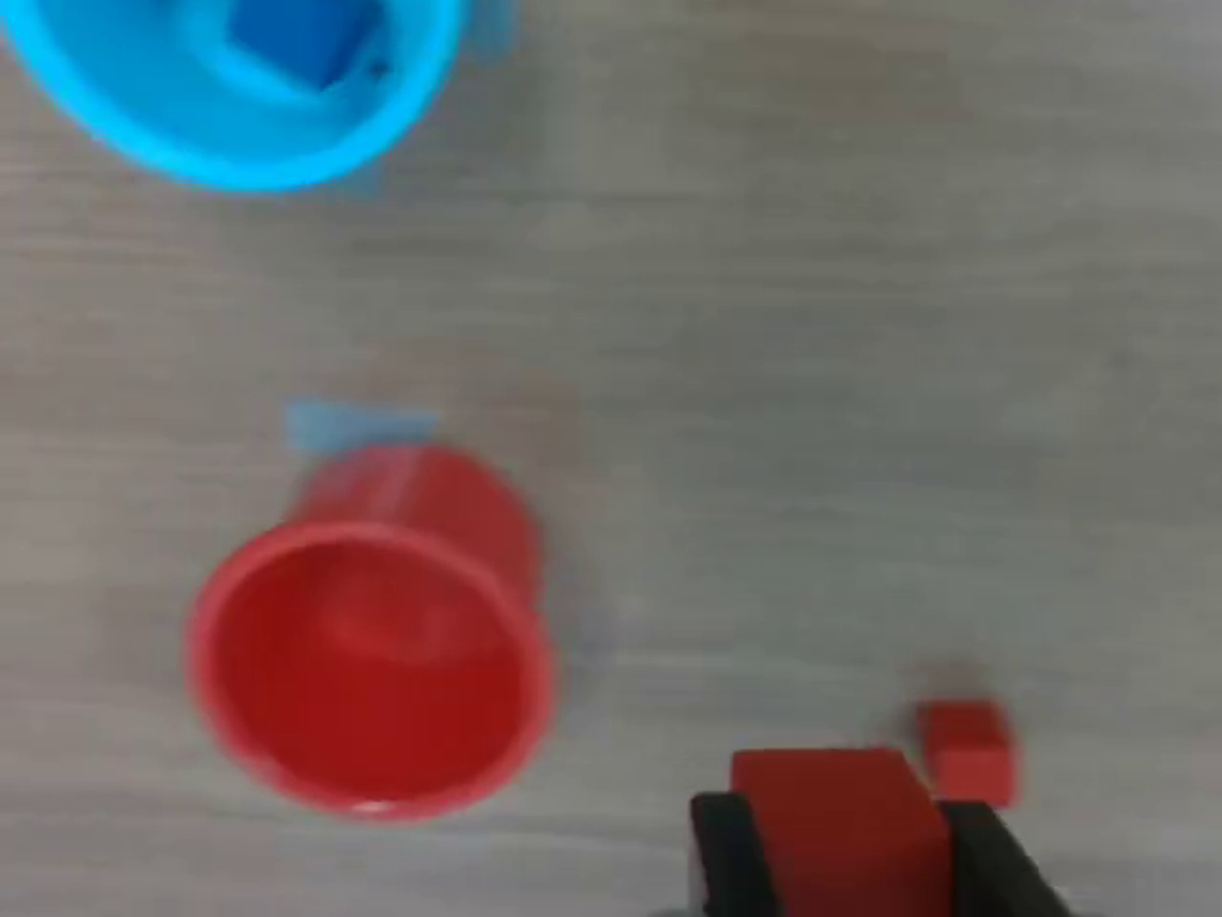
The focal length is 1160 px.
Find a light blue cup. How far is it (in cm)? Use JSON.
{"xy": [149, 75], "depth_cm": 28.2}
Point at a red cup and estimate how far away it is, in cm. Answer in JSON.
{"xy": [371, 654], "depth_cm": 38.3}
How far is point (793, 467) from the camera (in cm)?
35.9
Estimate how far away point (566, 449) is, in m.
0.36
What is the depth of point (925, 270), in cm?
33.3
